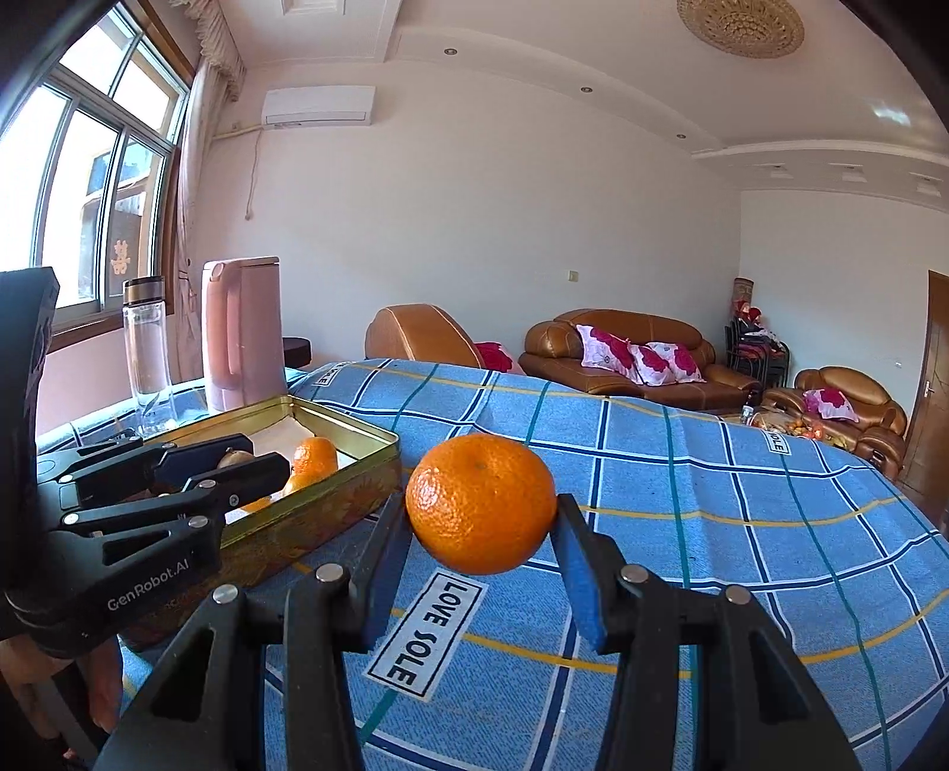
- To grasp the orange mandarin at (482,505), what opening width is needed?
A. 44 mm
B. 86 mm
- A.
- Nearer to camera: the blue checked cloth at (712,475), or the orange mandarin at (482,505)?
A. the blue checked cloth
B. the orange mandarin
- B.
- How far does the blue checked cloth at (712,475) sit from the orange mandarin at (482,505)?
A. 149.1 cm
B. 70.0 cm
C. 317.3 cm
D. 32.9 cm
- D.
